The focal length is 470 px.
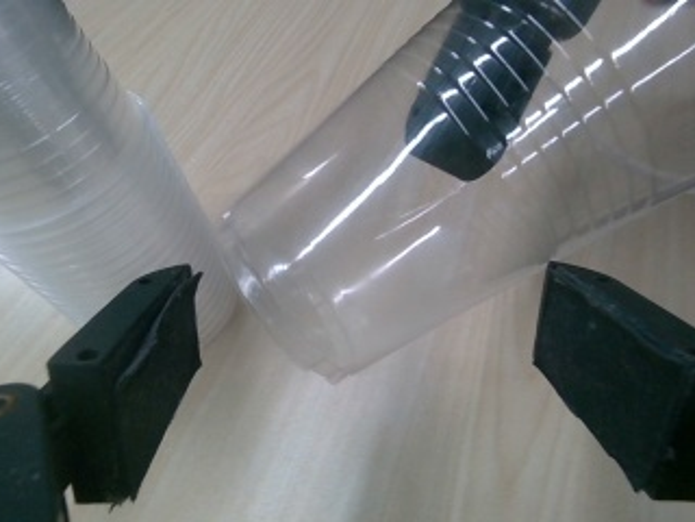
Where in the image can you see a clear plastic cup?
(470, 205)

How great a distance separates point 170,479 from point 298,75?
0.268 metres

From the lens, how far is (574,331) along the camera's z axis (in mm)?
90

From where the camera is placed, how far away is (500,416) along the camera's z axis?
0.175m

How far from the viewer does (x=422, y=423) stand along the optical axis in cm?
17.7

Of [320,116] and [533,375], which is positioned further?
[320,116]

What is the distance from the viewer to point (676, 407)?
6.8 centimetres

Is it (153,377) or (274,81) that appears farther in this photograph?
(274,81)

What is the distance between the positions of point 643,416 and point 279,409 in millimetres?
138

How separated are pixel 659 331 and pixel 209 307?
165 millimetres

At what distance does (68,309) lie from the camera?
17.3cm

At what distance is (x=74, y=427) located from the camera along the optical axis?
64 mm

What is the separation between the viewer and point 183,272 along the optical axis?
0.095m

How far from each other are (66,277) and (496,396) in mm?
159

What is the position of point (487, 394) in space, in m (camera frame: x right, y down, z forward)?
(0.052, 0.050, 0.180)

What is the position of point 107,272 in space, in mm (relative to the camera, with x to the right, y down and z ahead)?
(-81, 4, 155)

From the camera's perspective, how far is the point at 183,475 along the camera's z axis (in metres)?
0.175
